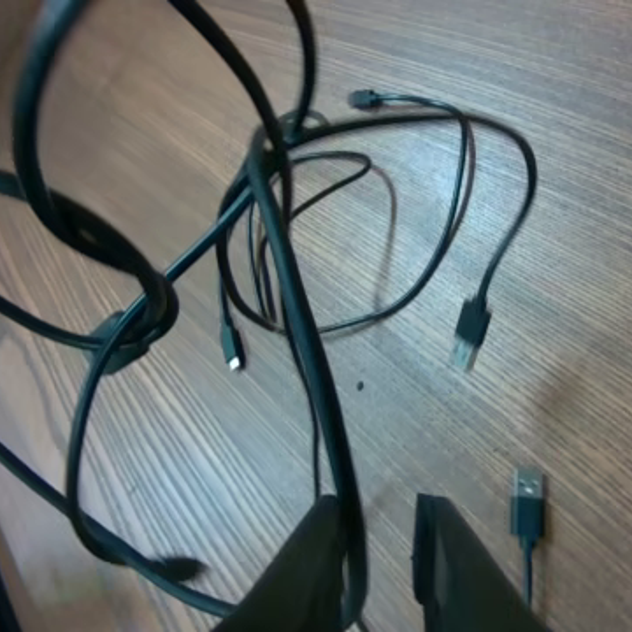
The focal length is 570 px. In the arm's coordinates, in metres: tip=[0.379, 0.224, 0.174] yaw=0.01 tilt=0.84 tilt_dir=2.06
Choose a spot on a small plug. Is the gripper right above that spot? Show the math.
Small plug: at (474, 316)
Where the gripper would land: (578, 502)
Error right in the picture ≈ -0.046 m
Error up in the picture ≈ 0.092 m
Picture right, in the arm's axes = (cos(yaw), sin(yaw)) = (cos(0.01), sin(0.01)) = (1.000, 0.010)
Picture up, in the arm's axes = (-sin(yaw), cos(yaw)) = (-0.010, 1.000)
Move = error right × picture right + error up × picture up = -0.046 × (1.000, 0.010) + 0.092 × (-0.010, 1.000) = (-0.047, 0.092) m
New position = tip + move = (0.379, 0.224) + (-0.047, 0.092) = (0.332, 0.316) m
Length of the move = √((-0.047)² + 0.092²) = 0.103 m
Lined up (within 0.02 m)? 0.103 ≥ 0.02, so no
